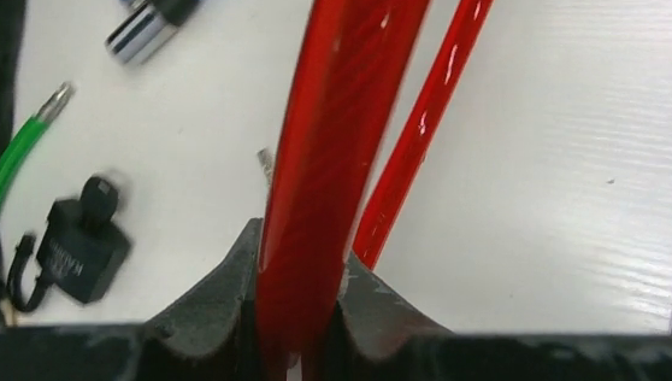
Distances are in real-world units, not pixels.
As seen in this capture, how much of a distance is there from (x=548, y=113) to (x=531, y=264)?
0.235 feet

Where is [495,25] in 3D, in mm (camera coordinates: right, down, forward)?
(77, -80, 254)

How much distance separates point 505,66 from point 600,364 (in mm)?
238

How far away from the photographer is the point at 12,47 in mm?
349

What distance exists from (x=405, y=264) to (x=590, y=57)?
0.132 metres

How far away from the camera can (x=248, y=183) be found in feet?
0.989

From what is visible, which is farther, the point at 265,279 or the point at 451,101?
the point at 451,101

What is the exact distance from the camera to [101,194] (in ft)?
1.029

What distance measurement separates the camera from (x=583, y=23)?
0.793 ft

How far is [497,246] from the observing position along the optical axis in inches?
10.25

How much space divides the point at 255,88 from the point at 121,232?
0.130 metres

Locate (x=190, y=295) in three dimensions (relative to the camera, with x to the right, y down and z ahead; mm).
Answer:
(-26, 18, 90)

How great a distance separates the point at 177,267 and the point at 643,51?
10.74 inches

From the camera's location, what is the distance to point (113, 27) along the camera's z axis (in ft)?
1.073

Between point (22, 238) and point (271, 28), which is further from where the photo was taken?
point (22, 238)

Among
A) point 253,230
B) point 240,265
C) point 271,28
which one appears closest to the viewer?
point 240,265

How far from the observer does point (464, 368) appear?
35 millimetres

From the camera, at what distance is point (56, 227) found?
0.318 metres

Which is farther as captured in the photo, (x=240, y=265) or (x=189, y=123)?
(x=189, y=123)

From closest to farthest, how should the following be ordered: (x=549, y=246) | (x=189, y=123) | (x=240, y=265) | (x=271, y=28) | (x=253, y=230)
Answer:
(x=240, y=265) → (x=253, y=230) → (x=549, y=246) → (x=271, y=28) → (x=189, y=123)

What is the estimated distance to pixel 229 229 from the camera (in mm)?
307

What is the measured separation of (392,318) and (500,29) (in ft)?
0.690

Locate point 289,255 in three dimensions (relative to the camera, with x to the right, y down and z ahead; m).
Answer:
(-0.007, 0.010, 0.079)
